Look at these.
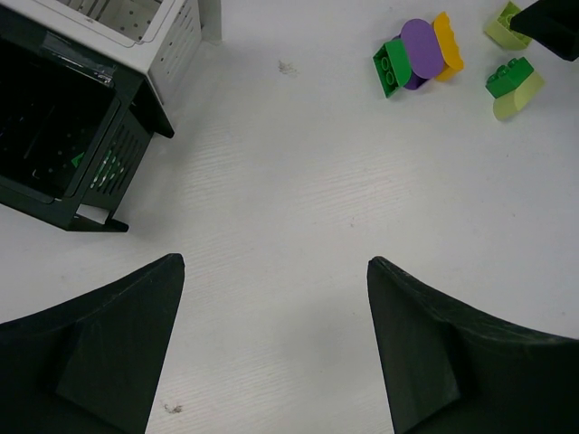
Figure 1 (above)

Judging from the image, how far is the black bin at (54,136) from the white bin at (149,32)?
approximately 15.2cm
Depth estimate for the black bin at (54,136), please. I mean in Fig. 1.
approximately 30.5cm
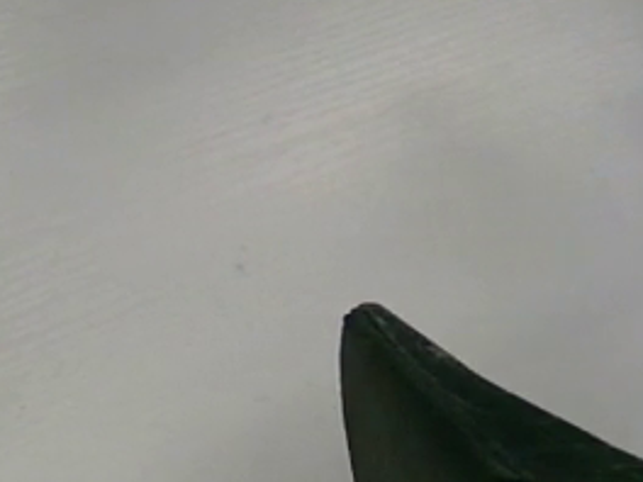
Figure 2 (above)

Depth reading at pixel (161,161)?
approximately 37.0cm
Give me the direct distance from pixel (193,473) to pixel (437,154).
approximately 16.2cm
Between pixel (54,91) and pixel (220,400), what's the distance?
approximately 13.7cm
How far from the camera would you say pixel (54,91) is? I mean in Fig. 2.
approximately 35.8cm
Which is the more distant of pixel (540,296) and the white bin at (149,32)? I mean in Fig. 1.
pixel (540,296)
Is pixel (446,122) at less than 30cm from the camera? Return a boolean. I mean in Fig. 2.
false
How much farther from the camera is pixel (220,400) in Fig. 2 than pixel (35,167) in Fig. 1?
7.4cm
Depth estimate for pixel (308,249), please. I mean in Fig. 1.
approximately 36.2cm
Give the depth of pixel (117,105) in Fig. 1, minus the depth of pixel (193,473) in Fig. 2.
-15.8cm
